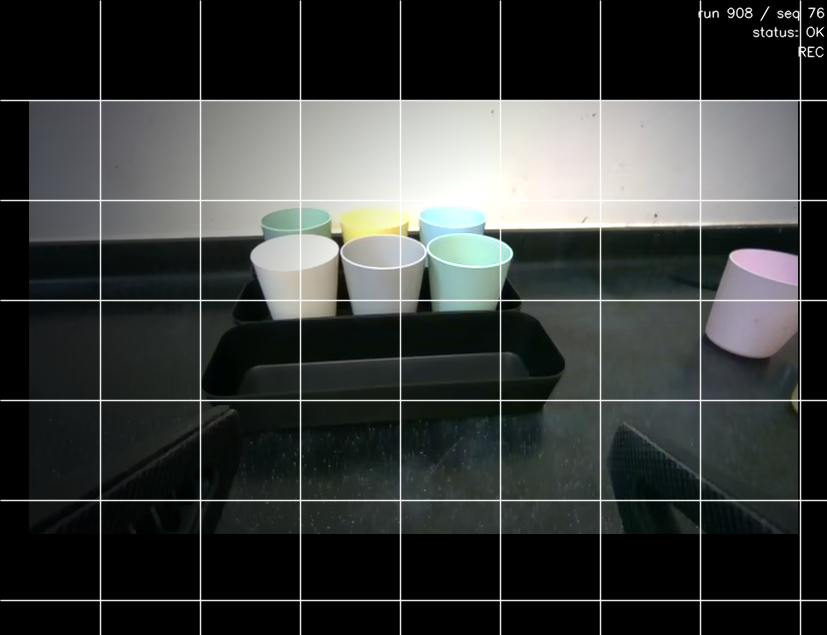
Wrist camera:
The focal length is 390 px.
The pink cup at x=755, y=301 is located 38.6 cm from the end effector's fingertips.
